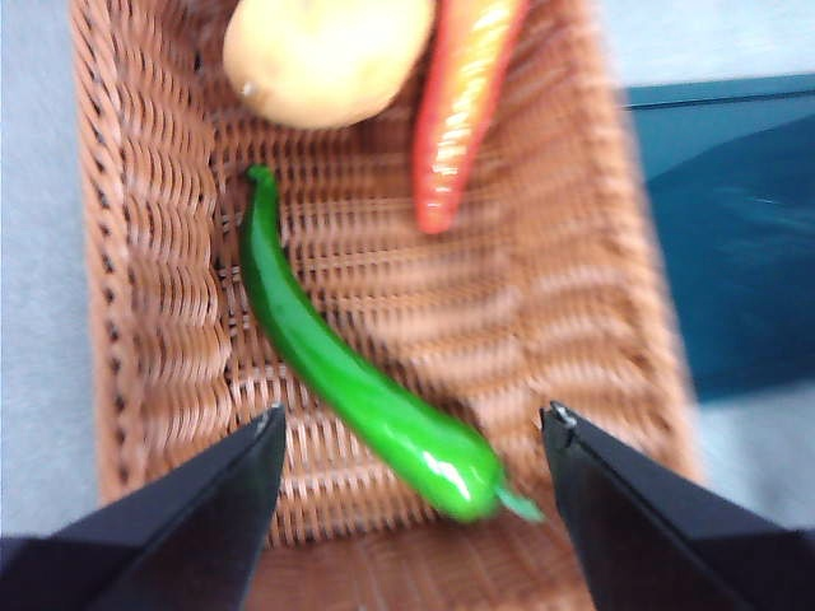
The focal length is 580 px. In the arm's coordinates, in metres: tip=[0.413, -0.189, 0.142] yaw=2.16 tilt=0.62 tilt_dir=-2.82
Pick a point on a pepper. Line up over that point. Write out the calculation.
Pepper: at (349, 376)
Going straight down, the gripper lands at: (373, 432)
Gap right in the image ~ -0.010 m
Gap up in the image ~ 0.021 m
Image right, in the arm's axes = (cos(yaw), sin(yaw)) = (cos(2.16), sin(2.16)) = (-0.556, 0.831)
Image up, in the arm's axes = (-sin(yaw), cos(yaw)) = (-0.831, -0.556)
Move = gap right * image right + gap up * image up = -0.010 * (-0.556, 0.831) + 0.021 * (-0.831, -0.556) = (-0.012, -0.020) m
New position = tip + move = (0.413, -0.189) + (-0.012, -0.020) = (0.401, -0.209) m
Distance to move = sqrt((-0.012)**2 + (-0.020)**2) = 0.023 m
Lined up to begin with (within 0.02 m)? 0.023 >= 0.02, so no
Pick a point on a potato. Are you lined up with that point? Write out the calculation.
Potato: at (326, 59)
Going straight down, the gripper lands at: (373, 432)
Gap right in the image ~ -0.022 m
Gap up in the image ~ 0.141 m
Image right, in the arm's axes = (cos(yaw), sin(yaw)) = (cos(2.16), sin(2.16)) = (-0.556, 0.831)
Image up, in the arm's axes = (-sin(yaw), cos(yaw)) = (-0.831, -0.556)
Move = gap right * image right + gap up * image up = -0.022 * (-0.556, 0.831) + 0.141 * (-0.831, -0.556) = (-0.105, -0.097) m
New position = tip + move = (0.413, -0.189) + (-0.105, -0.097) = (0.308, -0.286) m
Distance to move = sqrt((-0.105)**2 + (-0.097)**2) = 0.143 m
Lined up (within 0.02 m)? 0.143 >= 0.02, so no
